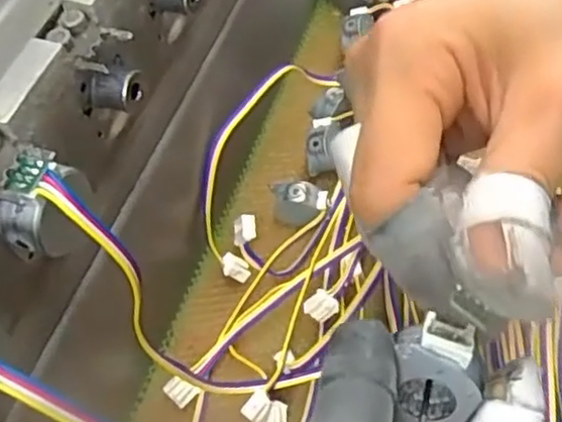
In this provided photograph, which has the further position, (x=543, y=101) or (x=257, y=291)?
(x=257, y=291)

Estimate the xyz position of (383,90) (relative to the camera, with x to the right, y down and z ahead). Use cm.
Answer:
(2.4, -2.8, 15.4)

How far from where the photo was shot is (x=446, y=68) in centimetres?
15.5

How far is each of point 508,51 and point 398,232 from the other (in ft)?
0.17

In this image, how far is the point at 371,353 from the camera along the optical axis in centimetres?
13.9

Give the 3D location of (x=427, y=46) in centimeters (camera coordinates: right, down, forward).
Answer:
(3.4, -3.8, 15.5)

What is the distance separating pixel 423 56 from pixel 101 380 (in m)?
0.21

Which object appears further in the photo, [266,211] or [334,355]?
[266,211]

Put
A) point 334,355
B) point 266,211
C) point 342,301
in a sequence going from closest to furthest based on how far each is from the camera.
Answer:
1. point 334,355
2. point 342,301
3. point 266,211

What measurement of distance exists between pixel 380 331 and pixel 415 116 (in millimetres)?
49

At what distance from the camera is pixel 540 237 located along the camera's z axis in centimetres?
13.9

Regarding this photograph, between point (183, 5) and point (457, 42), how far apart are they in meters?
0.10

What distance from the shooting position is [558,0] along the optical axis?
16.9 cm

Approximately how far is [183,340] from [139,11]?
6.13 inches

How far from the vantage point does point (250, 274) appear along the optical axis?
325mm

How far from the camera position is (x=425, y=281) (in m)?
0.15

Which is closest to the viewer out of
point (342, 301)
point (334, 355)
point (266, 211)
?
point (334, 355)

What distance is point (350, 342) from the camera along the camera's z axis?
141 millimetres

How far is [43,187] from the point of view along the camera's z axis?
0.552 ft

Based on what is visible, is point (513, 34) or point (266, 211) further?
point (266, 211)

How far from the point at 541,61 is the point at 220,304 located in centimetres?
20.9

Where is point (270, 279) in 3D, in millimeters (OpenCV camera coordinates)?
(-5, 33, 327)

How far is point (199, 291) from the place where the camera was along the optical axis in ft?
1.06
